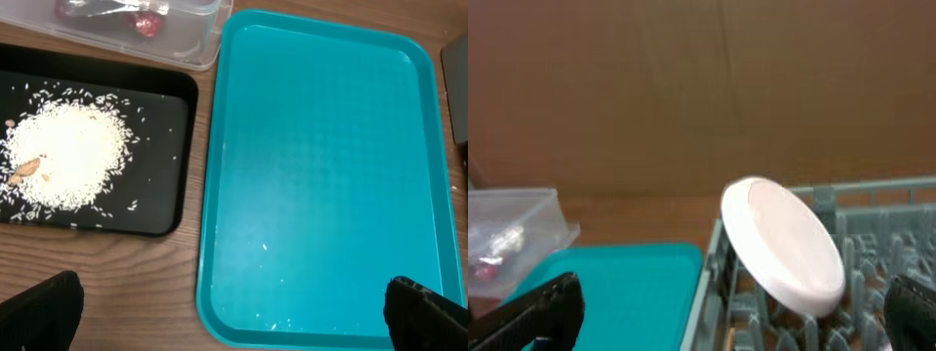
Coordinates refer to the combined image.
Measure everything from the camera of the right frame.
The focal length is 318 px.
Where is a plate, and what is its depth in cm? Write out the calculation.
Pixel: (783, 247)
Opposite edges: (735, 183), (833, 308)
Span in pixels = √((833 - 735)² + (308 - 183)²) = 159 px
True span ≈ 17.2 cm
Depth = focal length · true span / span in pixels = 318 · 17.2 / 159 = 34.4 cm
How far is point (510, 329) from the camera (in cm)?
6.5
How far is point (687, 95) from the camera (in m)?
0.61
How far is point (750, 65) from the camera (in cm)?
55.8
